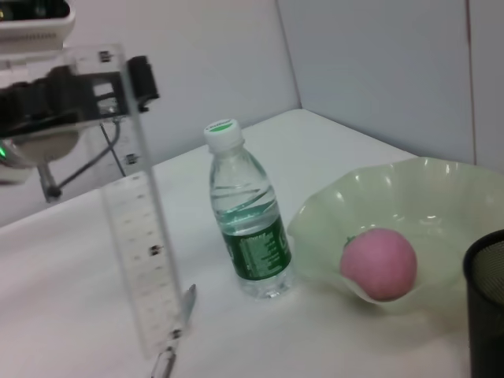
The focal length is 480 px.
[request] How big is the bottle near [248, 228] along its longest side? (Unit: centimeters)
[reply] ~18.0cm
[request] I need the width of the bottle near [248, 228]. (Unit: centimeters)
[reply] ~5.8cm
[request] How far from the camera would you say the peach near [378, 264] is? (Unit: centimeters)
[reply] ~40.0cm
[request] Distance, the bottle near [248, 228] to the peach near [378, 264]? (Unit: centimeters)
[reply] ~11.6cm
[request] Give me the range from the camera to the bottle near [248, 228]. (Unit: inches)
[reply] ~16.8in
